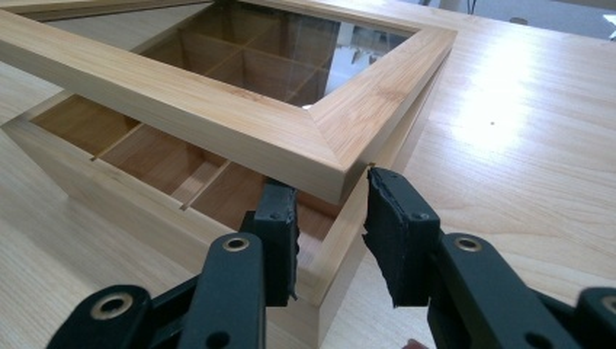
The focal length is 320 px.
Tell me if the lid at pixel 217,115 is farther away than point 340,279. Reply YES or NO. NO
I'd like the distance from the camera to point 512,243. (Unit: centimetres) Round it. Approximately 22 centimetres.
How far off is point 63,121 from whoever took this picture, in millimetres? Point 63,121 sits about 219 millimetres away.
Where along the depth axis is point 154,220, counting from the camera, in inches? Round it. The depth is 6 inches.
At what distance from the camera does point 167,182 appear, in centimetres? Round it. 24 centimetres.
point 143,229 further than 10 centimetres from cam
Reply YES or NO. YES
